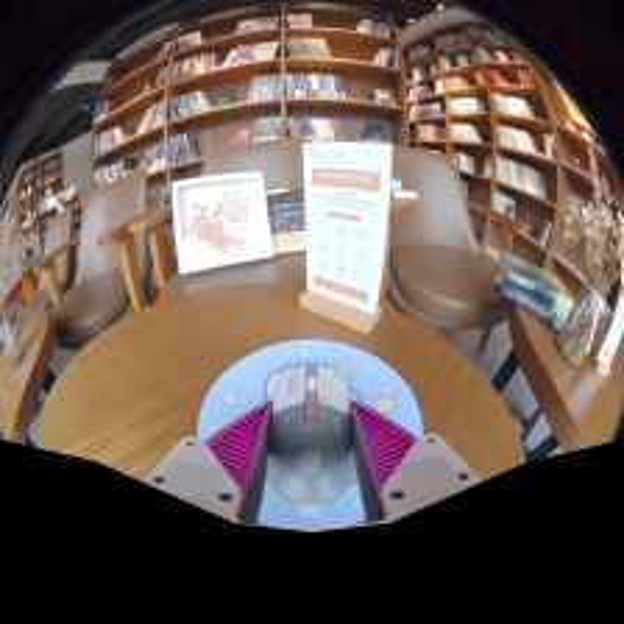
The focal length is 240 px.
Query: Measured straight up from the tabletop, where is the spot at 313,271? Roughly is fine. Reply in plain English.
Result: It's 5 centimetres up.
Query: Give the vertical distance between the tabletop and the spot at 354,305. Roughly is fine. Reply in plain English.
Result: It's 2 centimetres up.
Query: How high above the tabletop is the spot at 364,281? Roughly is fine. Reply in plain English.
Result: Its height is 6 centimetres.
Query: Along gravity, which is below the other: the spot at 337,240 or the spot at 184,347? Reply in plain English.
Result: It's the spot at 184,347.
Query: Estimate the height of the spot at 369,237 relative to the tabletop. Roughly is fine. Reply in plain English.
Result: Its height is 11 centimetres.
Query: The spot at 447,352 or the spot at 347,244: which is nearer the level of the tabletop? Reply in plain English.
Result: It's the spot at 447,352.
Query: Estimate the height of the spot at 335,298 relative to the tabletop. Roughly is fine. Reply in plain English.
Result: Its height is 2 centimetres.
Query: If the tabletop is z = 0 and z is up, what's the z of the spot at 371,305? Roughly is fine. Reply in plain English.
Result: It's 3 centimetres up.
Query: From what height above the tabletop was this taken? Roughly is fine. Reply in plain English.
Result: It's 20 centimetres up.
